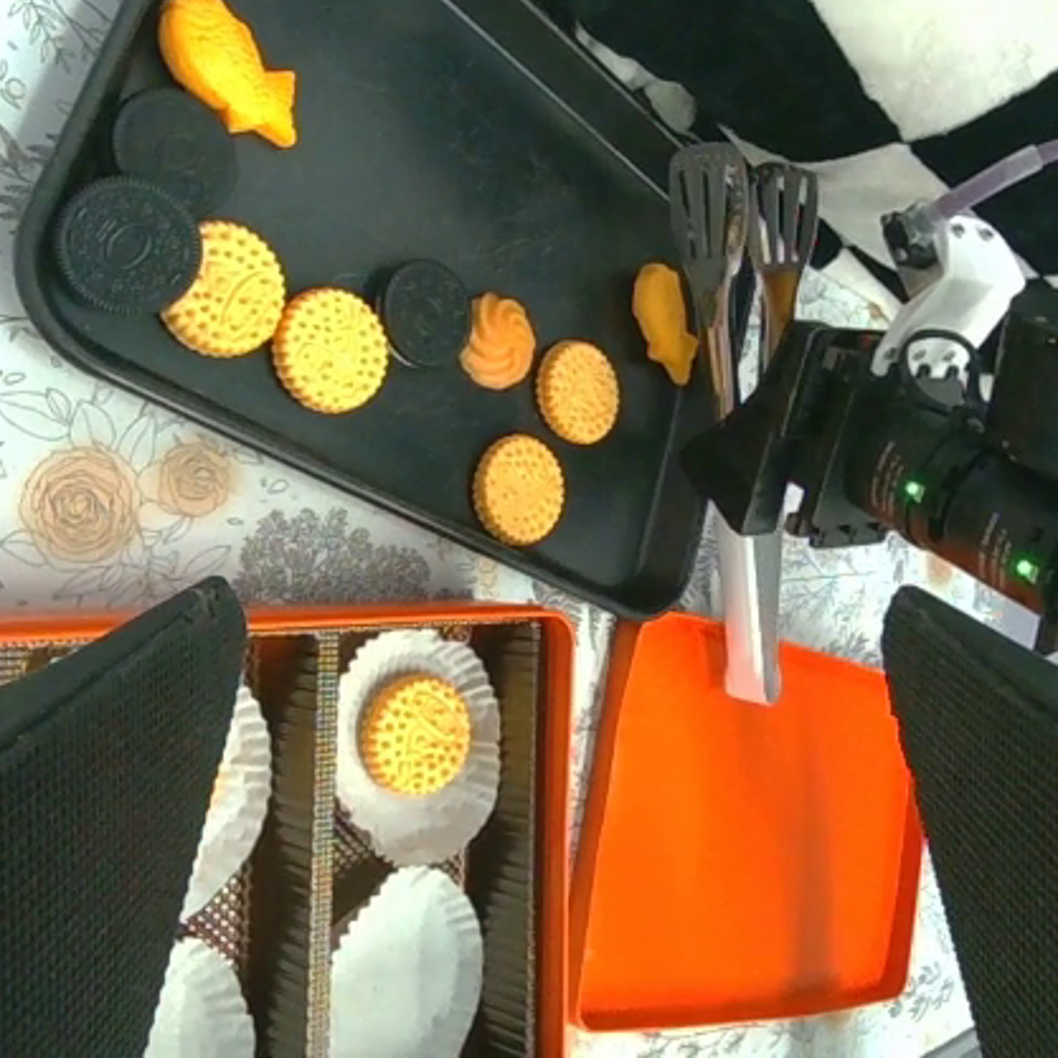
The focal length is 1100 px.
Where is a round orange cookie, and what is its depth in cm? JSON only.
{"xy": [414, 729], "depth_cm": 43.5}
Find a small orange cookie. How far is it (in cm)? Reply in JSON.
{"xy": [579, 386], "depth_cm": 51.8}
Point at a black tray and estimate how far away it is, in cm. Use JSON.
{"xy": [483, 158], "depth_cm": 49.1}
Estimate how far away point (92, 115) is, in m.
0.35
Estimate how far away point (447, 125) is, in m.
0.48
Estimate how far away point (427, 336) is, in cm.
45.5
